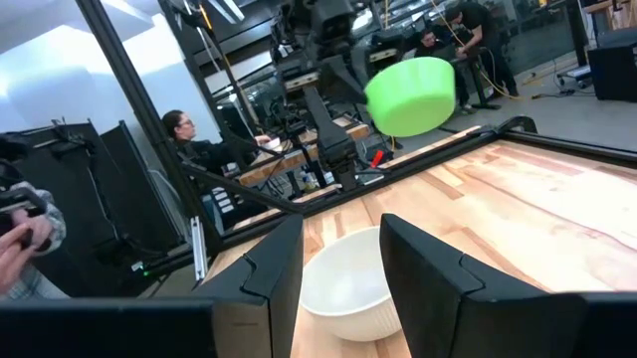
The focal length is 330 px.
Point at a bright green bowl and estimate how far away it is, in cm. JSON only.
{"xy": [410, 90], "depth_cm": 35.1}
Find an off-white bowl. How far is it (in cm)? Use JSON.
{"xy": [345, 296], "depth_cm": 40.0}
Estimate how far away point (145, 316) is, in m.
0.03
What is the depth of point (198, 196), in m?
0.78
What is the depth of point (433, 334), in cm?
7.1
